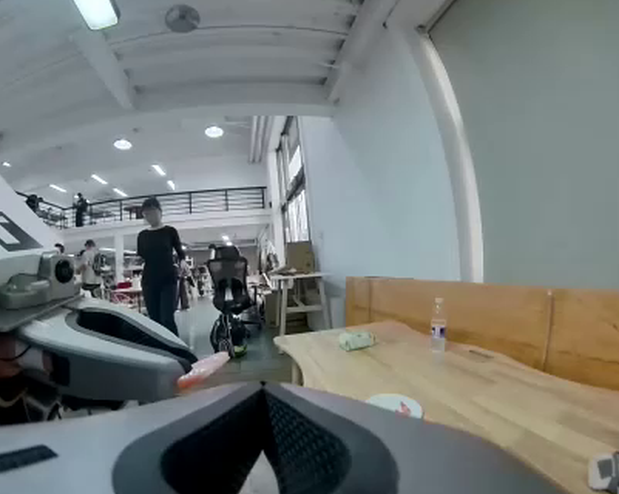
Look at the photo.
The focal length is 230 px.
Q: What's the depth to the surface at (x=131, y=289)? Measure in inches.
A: About 108.5 in.
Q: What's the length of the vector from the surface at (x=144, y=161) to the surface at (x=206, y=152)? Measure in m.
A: About 1.270 m.
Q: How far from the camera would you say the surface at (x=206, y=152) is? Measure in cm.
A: About 435.1 cm.
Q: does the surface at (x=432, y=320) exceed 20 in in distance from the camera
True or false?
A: True.
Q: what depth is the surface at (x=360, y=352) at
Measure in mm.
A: About 990 mm.
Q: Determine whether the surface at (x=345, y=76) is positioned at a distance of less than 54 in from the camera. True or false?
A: False.
